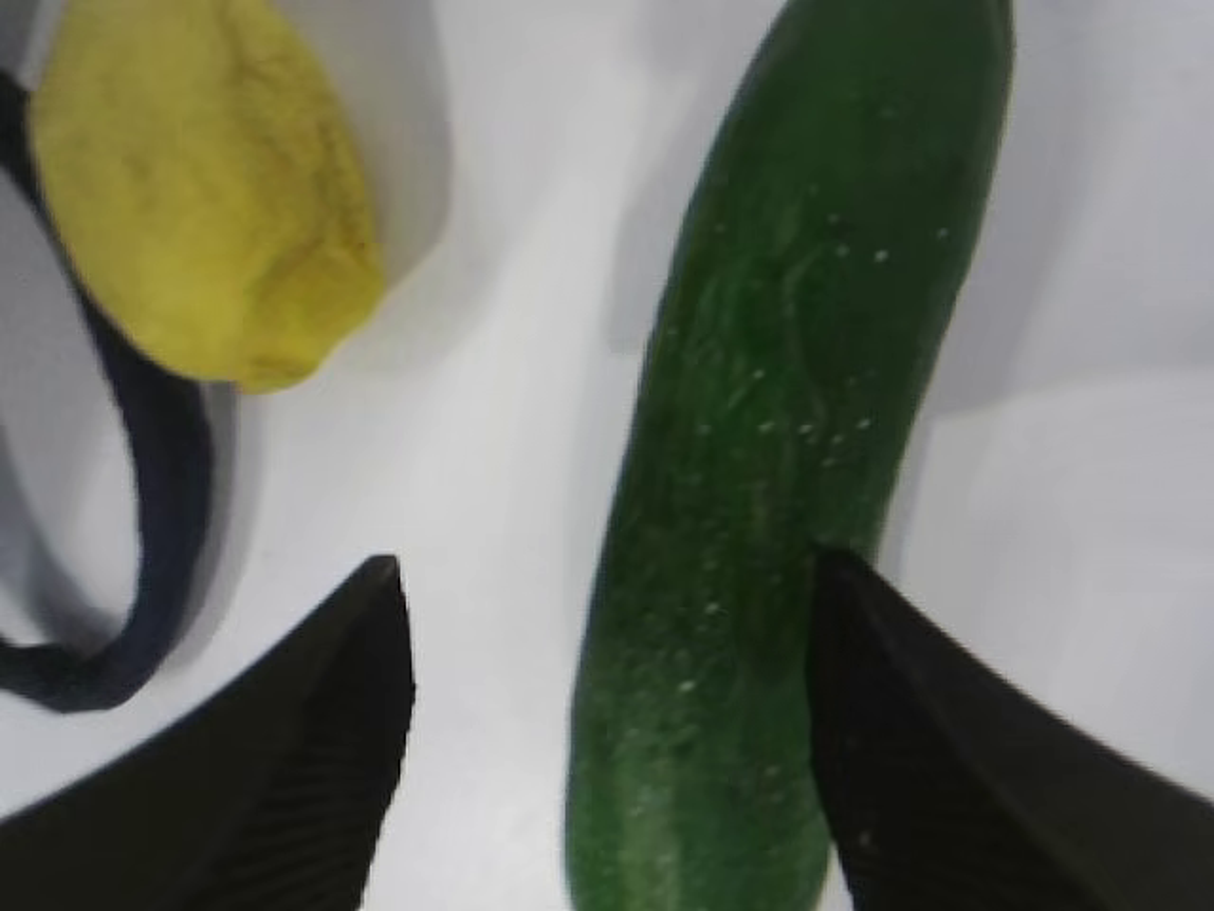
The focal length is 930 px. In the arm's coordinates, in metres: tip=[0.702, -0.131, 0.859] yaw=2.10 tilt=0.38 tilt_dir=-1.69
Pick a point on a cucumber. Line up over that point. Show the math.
Cucumber: pixel (797, 439)
Where the gripper would land: (613, 600)
Offset right in the image ≈ 0.023 m
Offset up in the image ≈ 0.023 m
Image right, in the arm's axes = (cos(yaw), sin(yaw)) = (cos(2.10), sin(2.10)) = (-0.505, 0.863)
Image up, in the arm's axes = (-sin(yaw), cos(yaw)) = (-0.863, -0.505)
Move = offset right * image right + offset up * image up = 0.023 * (-0.505, 0.863) + 0.023 * (-0.863, -0.505) = (-0.031, 0.008) m
New position = tip + move = (0.702, -0.131) + (-0.031, 0.008) = (0.671, -0.123) m
Distance to move = sqrt((-0.031)^2 + 0.008^2) = 0.032 m
Lined up before the move (within 0.02 m)? 0.032 >= 0.02, so no
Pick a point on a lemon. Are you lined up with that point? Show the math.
Lemon: pixel (200, 188)
Where the gripper would land: (613, 600)
Offset right in the image ≈ -0.077 m
Offset up in the image ≈ 0.055 m
Image right, in the arm's axes = (cos(yaw), sin(yaw)) = (cos(2.10), sin(2.10)) = (-0.505, 0.863)
Image up, in the arm's axes = (-sin(yaw), cos(yaw)) = (-0.863, -0.505)
Move = offset right * image right + offset up * image up = -0.077 * (-0.505, 0.863) + 0.055 * (-0.863, -0.505) = (-0.009, -0.094) m
New position = tip + move = (0.702, -0.131) + (-0.009, -0.094) = (0.693, -0.225) m
Distance to move = sqrt((-0.009)^2 + (-0.094)^2) = 0.094 m
Lined up (within 0.02 m)? 0.094 >= 0.02, so no
